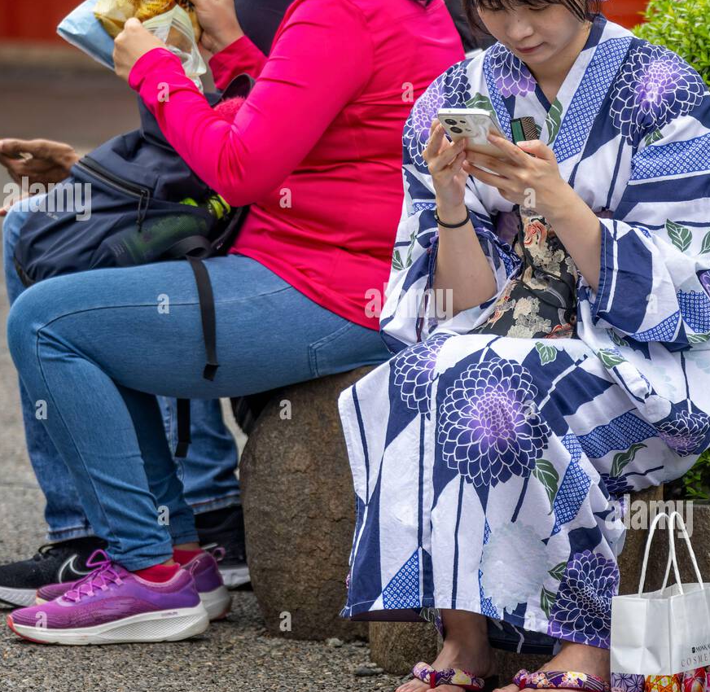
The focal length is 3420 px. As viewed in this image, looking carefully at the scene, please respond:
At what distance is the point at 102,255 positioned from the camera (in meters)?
7.88

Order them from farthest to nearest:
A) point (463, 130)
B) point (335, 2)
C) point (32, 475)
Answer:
point (32, 475), point (335, 2), point (463, 130)

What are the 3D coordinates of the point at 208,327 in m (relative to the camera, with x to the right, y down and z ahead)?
(-0.32, -0.04, 7.60)

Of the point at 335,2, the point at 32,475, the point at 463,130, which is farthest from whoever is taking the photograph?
the point at 32,475

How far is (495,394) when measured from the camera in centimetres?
622

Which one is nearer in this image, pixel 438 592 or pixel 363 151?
pixel 438 592

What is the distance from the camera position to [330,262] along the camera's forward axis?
774cm

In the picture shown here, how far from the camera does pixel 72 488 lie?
854 centimetres

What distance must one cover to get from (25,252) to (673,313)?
228cm

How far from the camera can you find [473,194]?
6.86 metres

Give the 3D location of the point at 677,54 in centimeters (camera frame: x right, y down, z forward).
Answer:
(69, -62, 728)

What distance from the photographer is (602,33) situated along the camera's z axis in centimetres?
672

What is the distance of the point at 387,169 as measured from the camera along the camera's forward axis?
773 centimetres

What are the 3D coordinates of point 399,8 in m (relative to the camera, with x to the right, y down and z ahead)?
(0.10, -0.75, 7.56)

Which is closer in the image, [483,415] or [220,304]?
[483,415]

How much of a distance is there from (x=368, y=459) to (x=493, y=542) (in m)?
0.46

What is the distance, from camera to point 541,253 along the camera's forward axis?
6753 mm

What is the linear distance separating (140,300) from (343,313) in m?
0.46

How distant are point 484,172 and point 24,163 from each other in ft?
9.52

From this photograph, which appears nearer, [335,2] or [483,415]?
[483,415]

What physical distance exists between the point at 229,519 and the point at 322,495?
1.35 metres

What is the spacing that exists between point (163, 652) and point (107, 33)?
1.47 metres

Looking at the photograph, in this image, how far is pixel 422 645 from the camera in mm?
7362
